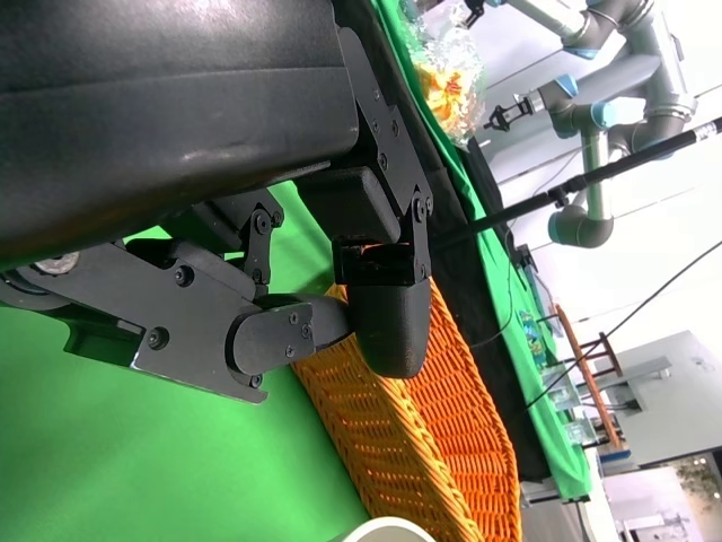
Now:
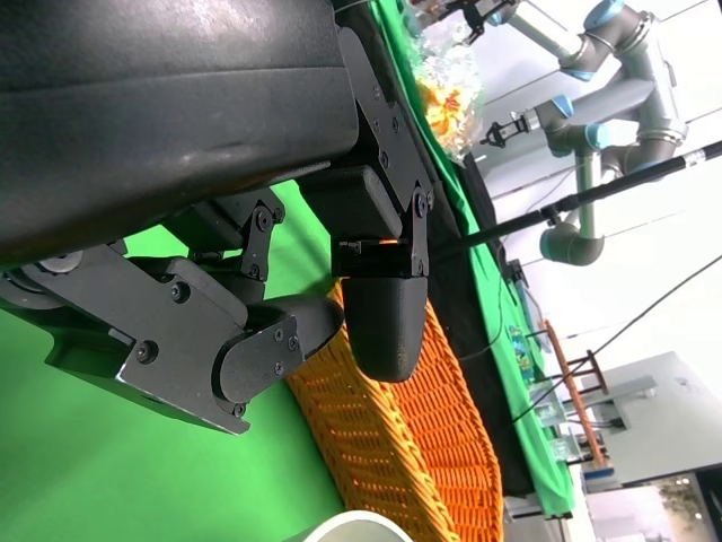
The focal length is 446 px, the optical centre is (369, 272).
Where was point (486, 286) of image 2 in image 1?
[495, 272]
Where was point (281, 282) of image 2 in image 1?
[287, 274]
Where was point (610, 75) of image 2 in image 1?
[615, 51]
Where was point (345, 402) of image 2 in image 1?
[356, 392]
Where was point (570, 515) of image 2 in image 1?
[587, 498]
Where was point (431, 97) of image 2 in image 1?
[432, 82]
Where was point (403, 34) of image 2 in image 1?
[400, 19]
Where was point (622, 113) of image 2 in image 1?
[628, 90]
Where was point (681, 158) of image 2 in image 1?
[692, 132]
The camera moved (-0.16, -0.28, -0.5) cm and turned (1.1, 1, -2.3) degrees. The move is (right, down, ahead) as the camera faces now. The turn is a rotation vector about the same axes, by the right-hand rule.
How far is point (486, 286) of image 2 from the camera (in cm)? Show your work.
Same point in image 1: (495, 272)
Lens distortion: small
Corrected for the turn = (495, 272) rotated by (-1.1, -1, 2.3) degrees = (486, 285)
Parallax in y = 285 - 286 = -1 px, too small to triangulate
Depth ~ 98.2 cm
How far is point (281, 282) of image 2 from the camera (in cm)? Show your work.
Same point in image 1: (287, 274)
Lens distortion: small
Corrected for the turn = (287, 274) rotated by (-1.1, -1, 2.3) degrees = (279, 279)
Parallax in y = 279 - 282 = -3 px, too small to triangulate
Depth ~ 38.2 cm
